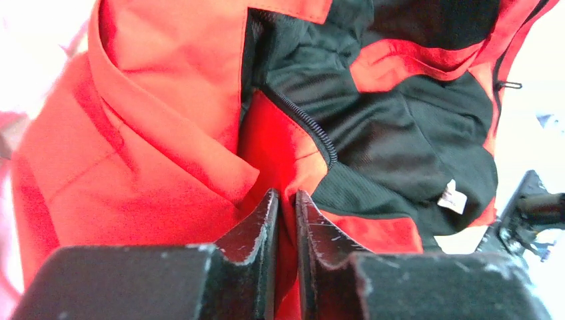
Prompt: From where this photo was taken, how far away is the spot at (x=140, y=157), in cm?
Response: 14.3

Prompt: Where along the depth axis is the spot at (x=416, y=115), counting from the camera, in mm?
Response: 333

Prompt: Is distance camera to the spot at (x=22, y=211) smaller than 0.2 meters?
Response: yes

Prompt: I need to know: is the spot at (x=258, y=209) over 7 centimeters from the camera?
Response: yes

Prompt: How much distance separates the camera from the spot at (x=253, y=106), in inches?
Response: 7.0

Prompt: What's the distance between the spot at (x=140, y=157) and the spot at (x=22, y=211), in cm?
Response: 6.5

